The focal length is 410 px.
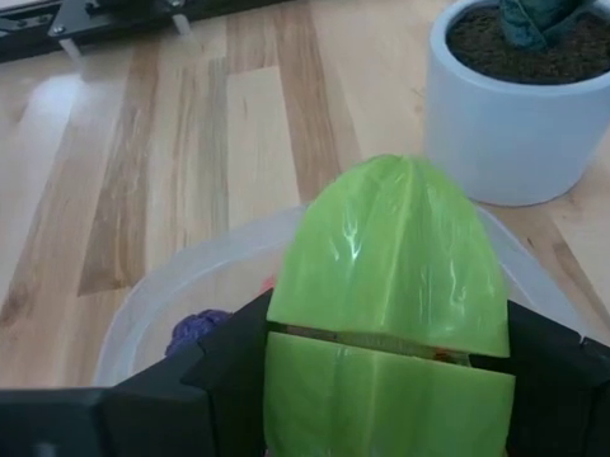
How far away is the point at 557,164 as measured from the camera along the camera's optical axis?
192 millimetres

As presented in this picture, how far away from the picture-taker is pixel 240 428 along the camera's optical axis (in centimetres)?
7.4

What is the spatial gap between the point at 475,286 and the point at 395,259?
16 millimetres

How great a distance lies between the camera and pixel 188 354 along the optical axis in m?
0.07

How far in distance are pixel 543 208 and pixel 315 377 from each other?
0.628ft

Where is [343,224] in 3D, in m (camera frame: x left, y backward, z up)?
(-0.008, -0.084, 0.001)

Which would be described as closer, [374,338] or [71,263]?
[374,338]

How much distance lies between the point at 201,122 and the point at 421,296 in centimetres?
26.8

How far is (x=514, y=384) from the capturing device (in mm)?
76

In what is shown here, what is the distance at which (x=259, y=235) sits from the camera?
18.5 cm

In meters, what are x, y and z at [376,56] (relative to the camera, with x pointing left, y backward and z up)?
(-0.056, -0.319, 0.135)

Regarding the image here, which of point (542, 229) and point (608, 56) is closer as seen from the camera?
point (608, 56)

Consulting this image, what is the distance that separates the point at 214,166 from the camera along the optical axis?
0.912 ft

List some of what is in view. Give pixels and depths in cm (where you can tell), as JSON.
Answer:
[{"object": "light green leafy vegetable", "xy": [392, 286], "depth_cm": 7.5}, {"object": "tub", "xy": [182, 305]}]

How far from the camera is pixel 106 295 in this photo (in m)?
0.23

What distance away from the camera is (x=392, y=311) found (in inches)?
2.87

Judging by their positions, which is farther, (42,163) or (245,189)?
(42,163)

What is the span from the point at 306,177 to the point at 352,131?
1.90 inches
